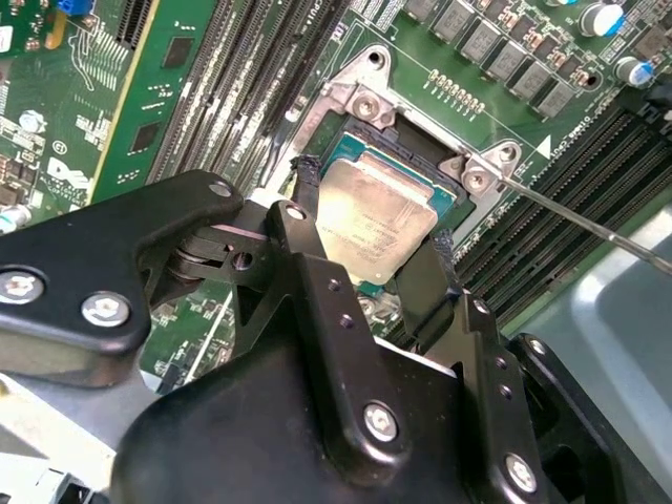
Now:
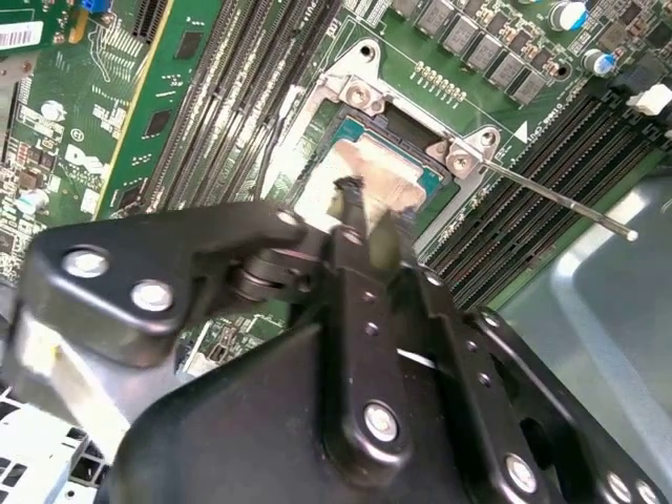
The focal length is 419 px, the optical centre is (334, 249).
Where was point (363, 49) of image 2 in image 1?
[372, 56]
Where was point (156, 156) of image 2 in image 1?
[145, 172]
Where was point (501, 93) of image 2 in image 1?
[523, 105]
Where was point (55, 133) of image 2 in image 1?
[35, 146]
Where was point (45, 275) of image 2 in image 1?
out of view
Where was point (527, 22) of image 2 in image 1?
[555, 27]
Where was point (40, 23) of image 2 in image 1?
[9, 28]
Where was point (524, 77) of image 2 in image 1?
[550, 87]
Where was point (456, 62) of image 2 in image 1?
[474, 70]
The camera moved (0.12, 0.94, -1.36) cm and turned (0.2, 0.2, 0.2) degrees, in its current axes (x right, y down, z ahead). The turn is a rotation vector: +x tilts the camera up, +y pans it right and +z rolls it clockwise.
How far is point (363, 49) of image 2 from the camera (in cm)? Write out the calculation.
Match in image 1: (372, 56)
Lens distortion: small
Corrected for the turn = (372, 56) rotated by (-0.2, -0.2, -0.2) degrees = (370, 58)
Shift in y = 58 - 49 = 9 px, too small to triangulate
Depth ≈ 14.5 cm
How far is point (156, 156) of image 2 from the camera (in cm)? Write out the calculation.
Match in image 1: (145, 172)
Lens distortion: small
Corrected for the turn = (145, 172) rotated by (-0.2, -0.2, -0.2) degrees = (143, 174)
Shift in y = 174 - 156 = 18 px
Pixels from centre = 174 - 249 = -75 px
Depth = (focal length × move down - pixels from centre × move ahead) / shift = (419 × 0.94 - (-75) × (-1.36)) / 18 = (393.86 - 102) / 18 = 291.86 / 18 = 16.2 cm
